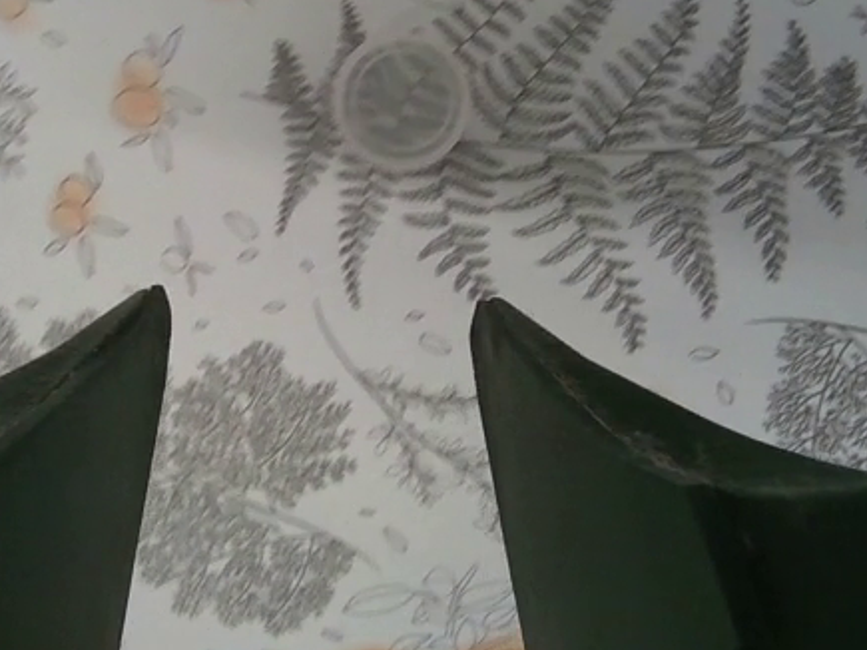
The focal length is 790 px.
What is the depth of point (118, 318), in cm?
12.7
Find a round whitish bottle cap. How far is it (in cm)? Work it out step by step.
Position in the image: (399, 94)
Edge pixels: (337, 122), (466, 90)
Size in the image = √((466 − 337)² + (122 − 90)²) = 133 px
Real size ≈ 3.3 cm
Distance from the camera = focal length × real size / size in the image = 790 × 3.3 / 133 = 19.6 cm
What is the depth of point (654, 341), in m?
0.199
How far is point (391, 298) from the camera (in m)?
0.206
